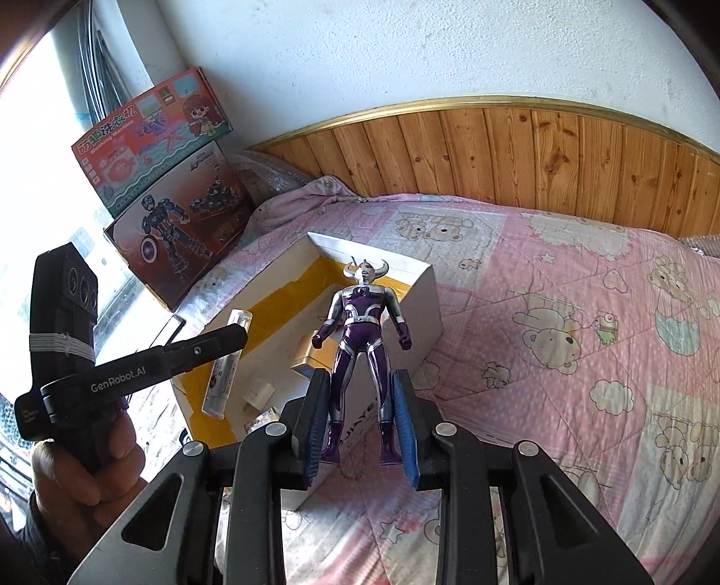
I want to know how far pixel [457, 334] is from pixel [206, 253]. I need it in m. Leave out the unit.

0.781

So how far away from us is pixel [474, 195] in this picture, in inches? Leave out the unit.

21.5

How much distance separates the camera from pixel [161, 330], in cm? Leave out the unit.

64.2

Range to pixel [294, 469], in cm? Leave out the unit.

6.5

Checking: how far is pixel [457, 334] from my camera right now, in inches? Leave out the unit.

13.5

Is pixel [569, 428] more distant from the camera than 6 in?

yes

